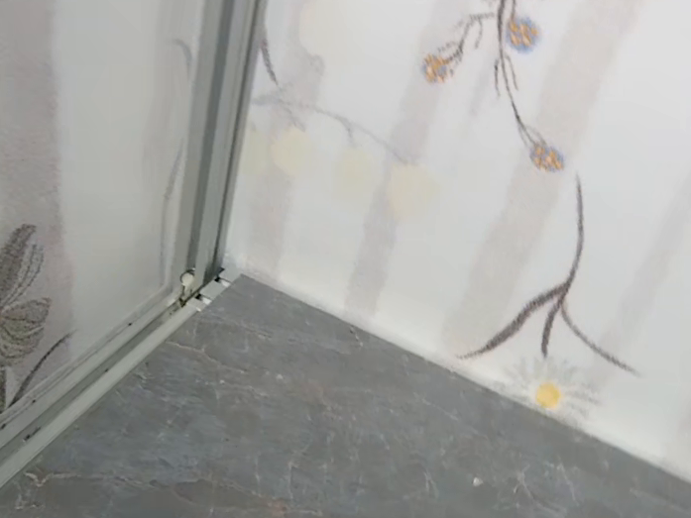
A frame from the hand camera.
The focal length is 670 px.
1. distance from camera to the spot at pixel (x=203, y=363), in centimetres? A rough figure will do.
46
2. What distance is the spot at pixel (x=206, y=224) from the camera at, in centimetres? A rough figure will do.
54
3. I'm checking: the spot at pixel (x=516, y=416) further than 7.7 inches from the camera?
yes
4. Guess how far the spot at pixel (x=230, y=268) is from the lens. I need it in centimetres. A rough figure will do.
57
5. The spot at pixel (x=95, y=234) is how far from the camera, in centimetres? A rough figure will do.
45
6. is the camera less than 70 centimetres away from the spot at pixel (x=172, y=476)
yes
